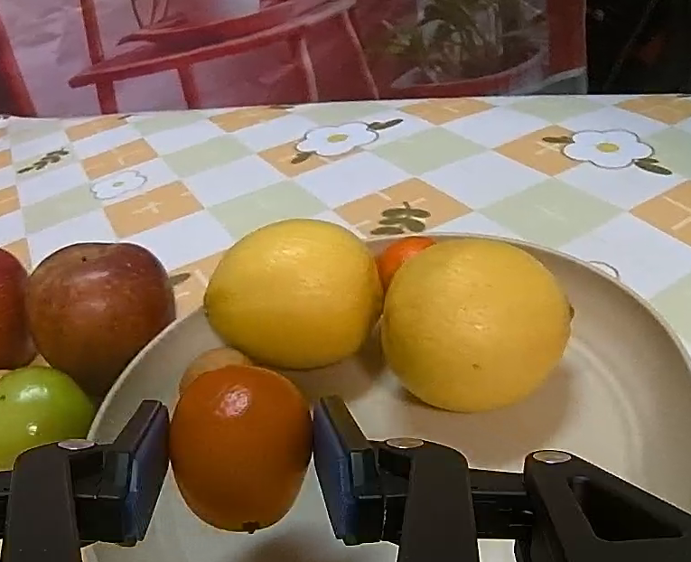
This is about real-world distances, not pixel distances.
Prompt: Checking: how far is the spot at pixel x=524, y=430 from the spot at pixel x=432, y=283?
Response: 6.0 cm

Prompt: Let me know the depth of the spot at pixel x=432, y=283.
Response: 20.5 cm

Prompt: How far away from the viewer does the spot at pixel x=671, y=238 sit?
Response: 29.7 cm

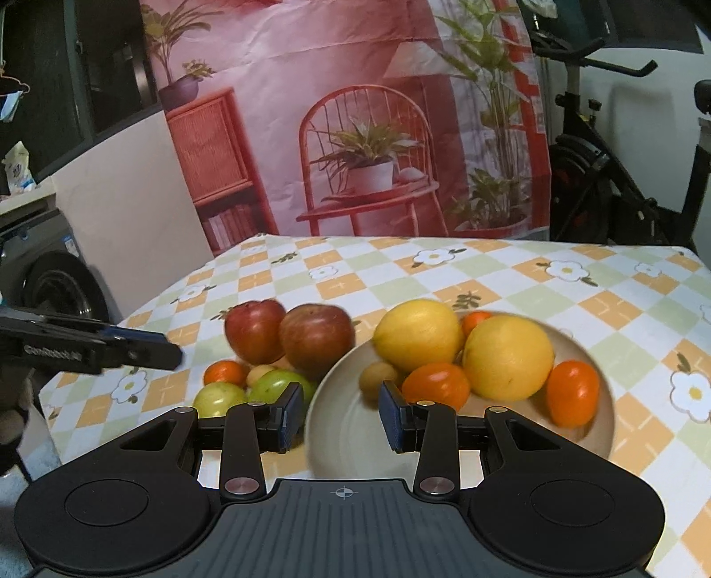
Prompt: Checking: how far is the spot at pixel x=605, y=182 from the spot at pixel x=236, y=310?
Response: 126.7 cm

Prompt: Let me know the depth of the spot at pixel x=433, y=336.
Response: 21.5 cm

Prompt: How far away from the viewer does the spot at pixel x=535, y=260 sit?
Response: 36.3 cm

